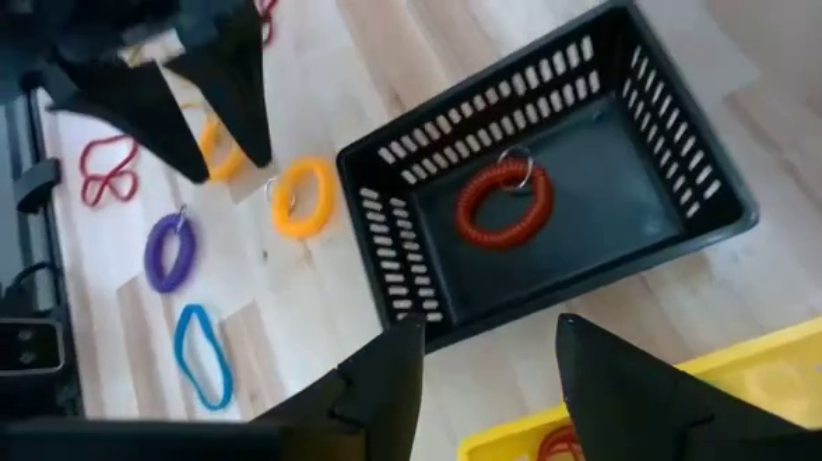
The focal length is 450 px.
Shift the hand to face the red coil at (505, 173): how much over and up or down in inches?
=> Right: 0.8 inches / up: 0.4 inches.
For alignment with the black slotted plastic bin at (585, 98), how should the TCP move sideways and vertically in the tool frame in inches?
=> Right: 2.4 inches / up: 1.9 inches.
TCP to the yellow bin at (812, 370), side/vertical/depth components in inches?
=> Right: 5.5 inches / down: 2.1 inches / forward: 2.4 inches.
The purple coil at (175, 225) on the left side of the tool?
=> Yes.
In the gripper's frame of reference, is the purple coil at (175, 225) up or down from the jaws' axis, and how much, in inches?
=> Down: 1.7 inches.
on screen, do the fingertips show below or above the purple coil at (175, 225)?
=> Below.
